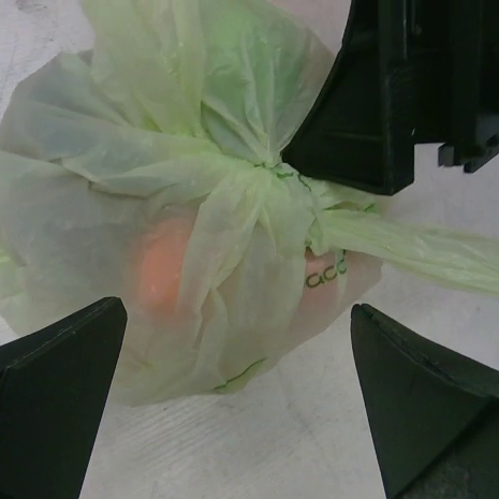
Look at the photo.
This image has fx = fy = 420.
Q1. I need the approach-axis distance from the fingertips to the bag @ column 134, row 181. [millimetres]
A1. about 77mm

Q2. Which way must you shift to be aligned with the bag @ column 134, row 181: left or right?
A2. left

